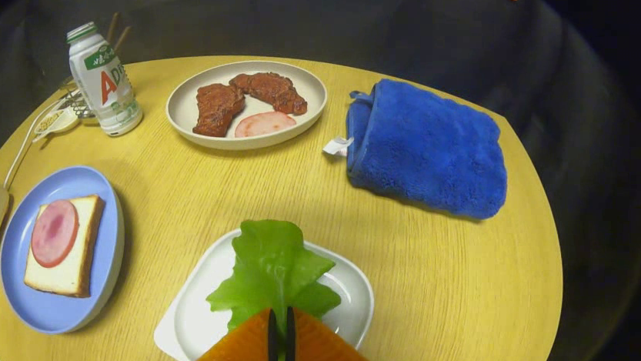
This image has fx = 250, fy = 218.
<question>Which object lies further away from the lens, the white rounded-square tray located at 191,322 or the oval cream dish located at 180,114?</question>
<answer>oval cream dish</answer>
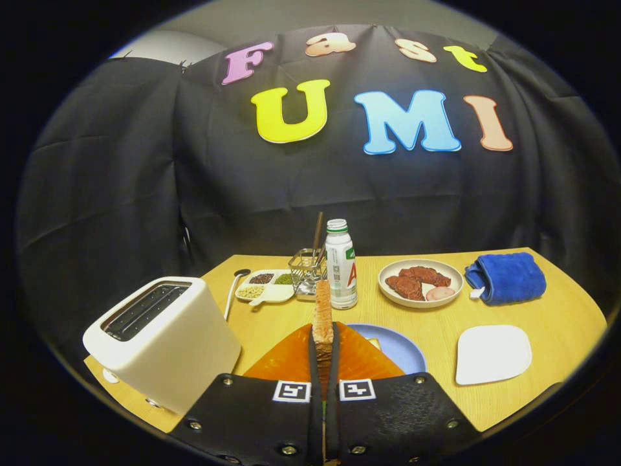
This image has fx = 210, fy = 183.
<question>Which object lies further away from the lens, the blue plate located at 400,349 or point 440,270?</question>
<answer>point 440,270</answer>
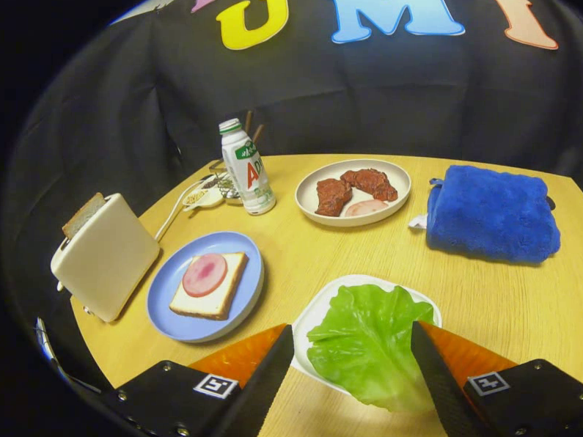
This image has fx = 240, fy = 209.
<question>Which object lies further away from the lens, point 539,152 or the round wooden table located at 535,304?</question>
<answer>point 539,152</answer>
